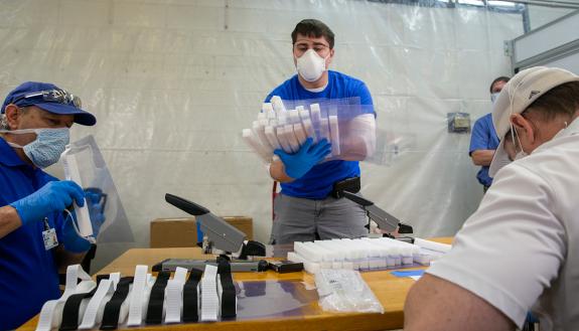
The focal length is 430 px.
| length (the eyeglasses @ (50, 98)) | 0.19 m. |
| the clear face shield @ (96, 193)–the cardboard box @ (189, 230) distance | 0.97 m. |
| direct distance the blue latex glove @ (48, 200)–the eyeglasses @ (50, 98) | 0.35 m. |
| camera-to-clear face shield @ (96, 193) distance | 1.25 m. |
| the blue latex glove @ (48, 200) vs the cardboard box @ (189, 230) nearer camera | The blue latex glove. |
